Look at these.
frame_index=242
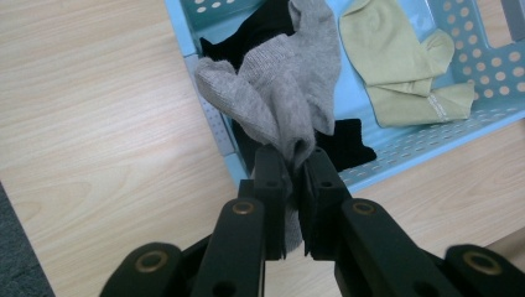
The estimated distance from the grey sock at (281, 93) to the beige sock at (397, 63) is 24.5 centimeters.
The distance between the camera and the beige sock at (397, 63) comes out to 29.5 centimeters.
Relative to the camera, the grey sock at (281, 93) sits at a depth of 10.8 centimeters.
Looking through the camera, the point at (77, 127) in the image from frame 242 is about 26.3 centimeters away.
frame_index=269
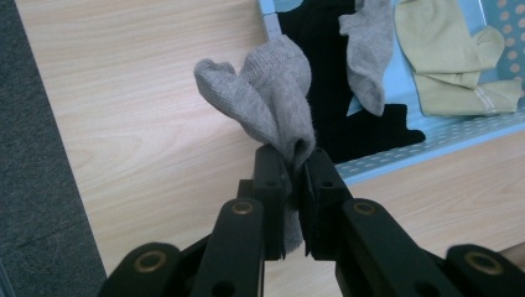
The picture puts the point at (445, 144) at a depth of 23.5 centimeters.
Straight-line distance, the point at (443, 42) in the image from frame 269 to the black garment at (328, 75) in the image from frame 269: 14.3 centimeters.
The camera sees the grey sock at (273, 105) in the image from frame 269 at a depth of 11.1 centimeters.
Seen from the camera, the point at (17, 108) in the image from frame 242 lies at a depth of 25.5 centimeters.
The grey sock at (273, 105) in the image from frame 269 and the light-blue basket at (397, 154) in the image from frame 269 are 18.2 centimeters apart.
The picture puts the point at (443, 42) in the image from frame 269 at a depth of 30.3 centimeters.
